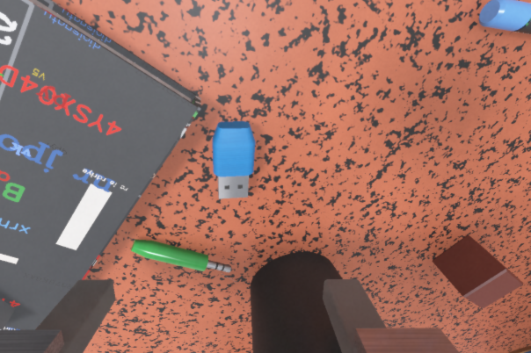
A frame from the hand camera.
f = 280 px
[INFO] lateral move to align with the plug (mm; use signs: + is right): -21
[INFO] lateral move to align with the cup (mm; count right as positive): 30
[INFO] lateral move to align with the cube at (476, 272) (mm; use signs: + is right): 134
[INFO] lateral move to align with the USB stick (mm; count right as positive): 6
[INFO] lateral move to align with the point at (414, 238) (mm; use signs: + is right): 105
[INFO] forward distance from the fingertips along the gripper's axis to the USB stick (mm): 10
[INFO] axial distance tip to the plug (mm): 22
